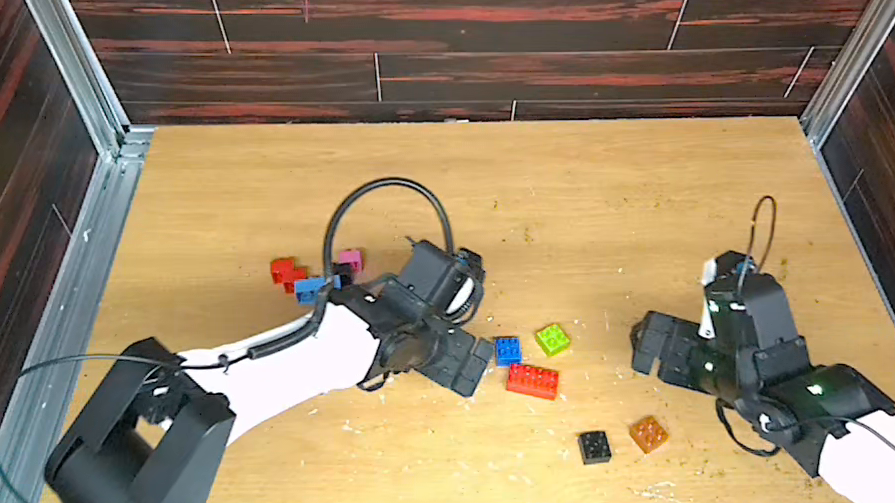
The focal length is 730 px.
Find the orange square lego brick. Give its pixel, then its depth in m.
(646, 433), 0.890 m
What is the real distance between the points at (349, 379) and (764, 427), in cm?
34.3
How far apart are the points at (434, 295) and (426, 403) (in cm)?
27.2
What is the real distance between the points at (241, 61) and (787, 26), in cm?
83.0
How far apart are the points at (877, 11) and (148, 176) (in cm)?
111.7
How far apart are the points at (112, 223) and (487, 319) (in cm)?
60.1
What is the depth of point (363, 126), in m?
1.245
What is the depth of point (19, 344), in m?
1.004
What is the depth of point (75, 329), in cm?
102.5
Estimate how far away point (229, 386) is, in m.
0.502
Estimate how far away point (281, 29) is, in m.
1.091
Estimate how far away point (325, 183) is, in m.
1.178
